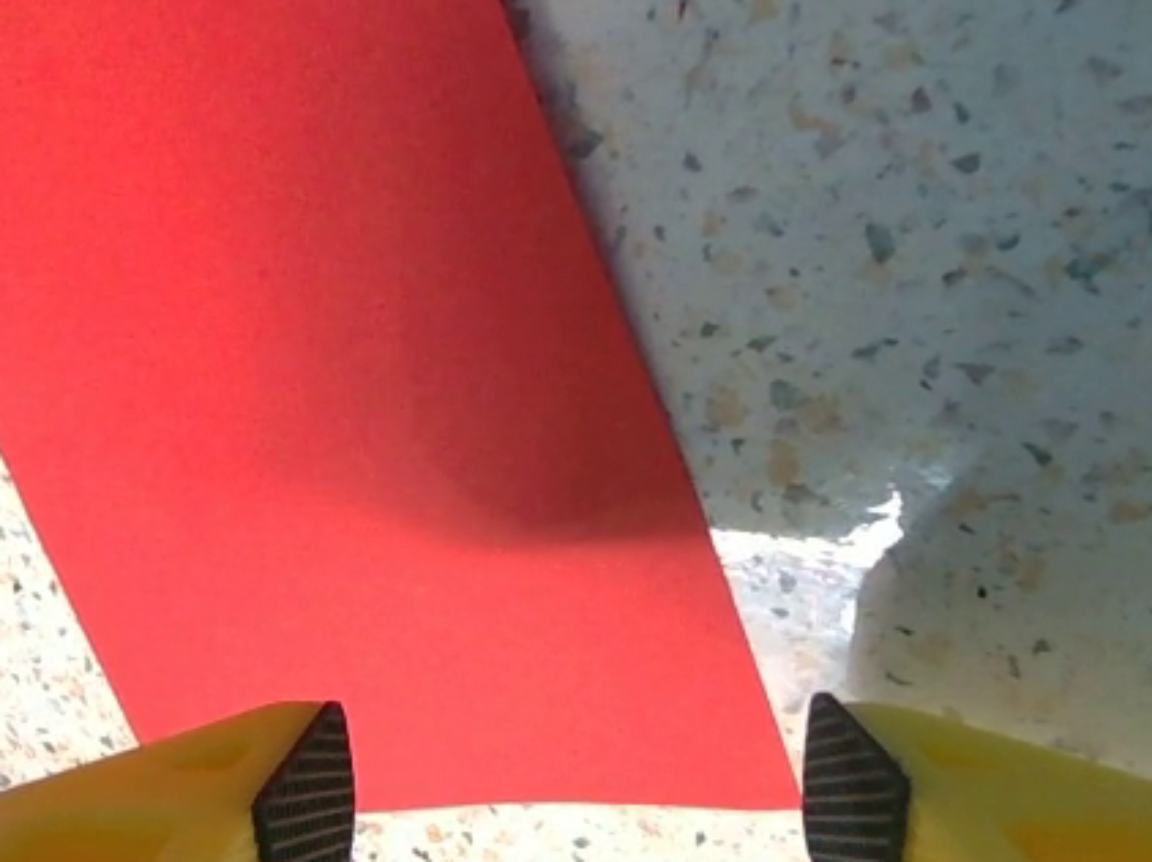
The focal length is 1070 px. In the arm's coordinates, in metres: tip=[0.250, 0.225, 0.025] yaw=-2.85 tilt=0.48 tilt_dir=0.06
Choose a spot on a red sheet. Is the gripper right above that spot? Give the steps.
Red sheet: pixel (162, 45)
Spot straight below the gripper: (660, 641)
Error right in the picture ≈ -0.056 m
Error up in the picture ≈ 0.057 m
Picture right, in the arm's axes = (cos(yaw), sin(yaw)) = (cos(-2.85), sin(-2.85)) = (-0.958, -0.287)
Picture up, in the arm's axes = (-sin(yaw), cos(yaw)) = (0.287, -0.958)
Move = error right × picture right + error up × picture up = -0.056 × (-0.958, -0.287) + 0.057 × (0.287, -0.958) = (0.070, -0.039) m
New position = tip + move = (0.250, 0.225) + (0.070, -0.039) = (0.320, 0.186) m
Length of the move = √(0.070² + (-0.039)²) = 0.080 m
Lined up (within 0.02 m)? 0.080 ≥ 0.02, so no
